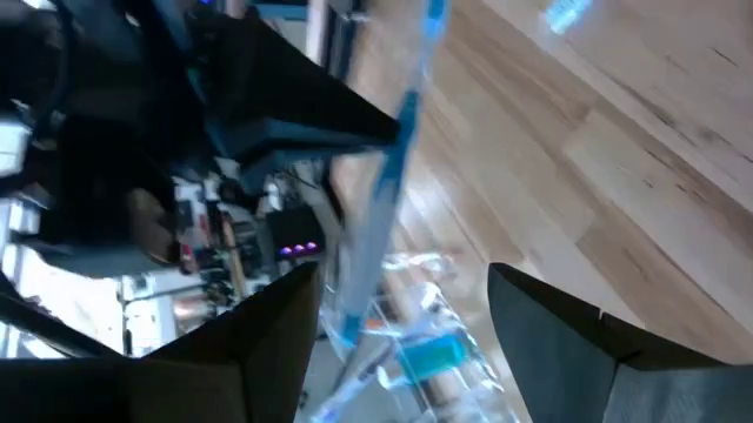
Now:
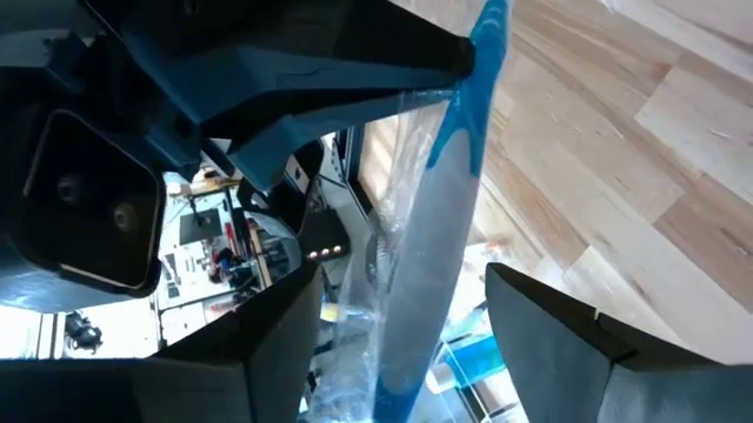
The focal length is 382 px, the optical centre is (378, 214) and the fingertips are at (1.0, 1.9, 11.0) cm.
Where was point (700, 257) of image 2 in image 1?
[608, 273]
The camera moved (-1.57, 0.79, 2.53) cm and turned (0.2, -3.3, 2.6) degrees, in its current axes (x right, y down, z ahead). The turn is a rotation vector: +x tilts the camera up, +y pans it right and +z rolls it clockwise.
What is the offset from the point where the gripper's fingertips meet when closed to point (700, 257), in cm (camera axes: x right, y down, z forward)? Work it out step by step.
In image 1: (608, 273)
Lens distortion: small
Corrected for the turn = (608, 273) rotated by (-0.2, 3.3, -2.6) degrees = (642, 265)
Disparity in x = 642 - 700 = -58 px
Pixels from centre = 642 - 378 = 264 px
Depth = (focal length × move right - pixels from centre × move ahead) / disparity = (382 × (-1.57) - 264 × 2.53) / (-58) = (-599.74 - 667.92) / (-58) = -1267.66 / (-58) = 21.9 cm
Right of the camera ≈ 18.7 cm
Down from the camera ≈ 2.5 cm
From the fingertips = (right, down, depth) - fingertips = (18.7, 2.5, 21.9) - (1.0, 1.9, 11.0) = (17.7, 0.6, 10.9) cm
If I closed now, would that point be between the fingertips? no
